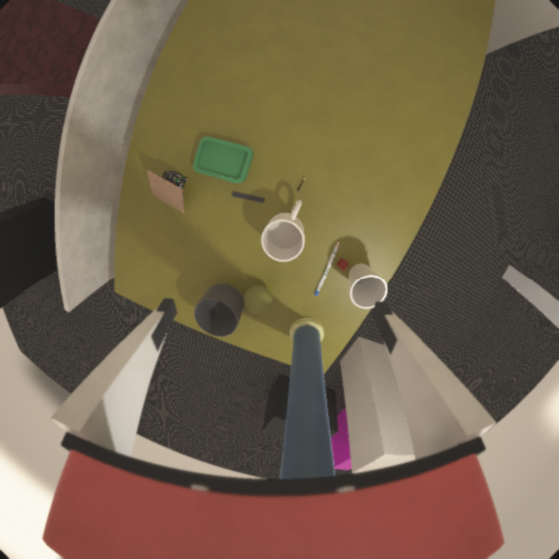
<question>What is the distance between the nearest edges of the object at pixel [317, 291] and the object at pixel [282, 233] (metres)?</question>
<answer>0.07m.</answer>
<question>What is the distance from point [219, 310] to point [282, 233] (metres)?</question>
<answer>0.27m.</answer>
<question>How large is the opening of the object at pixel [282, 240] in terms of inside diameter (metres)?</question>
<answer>0.08m.</answer>
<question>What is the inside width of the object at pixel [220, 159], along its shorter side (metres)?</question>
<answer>0.06m.</answer>
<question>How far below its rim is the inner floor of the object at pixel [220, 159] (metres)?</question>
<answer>0.01m.</answer>
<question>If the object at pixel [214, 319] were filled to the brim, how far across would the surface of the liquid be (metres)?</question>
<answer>0.10m.</answer>
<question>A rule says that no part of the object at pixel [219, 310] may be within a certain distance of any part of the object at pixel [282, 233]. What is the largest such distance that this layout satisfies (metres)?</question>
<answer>0.15m.</answer>
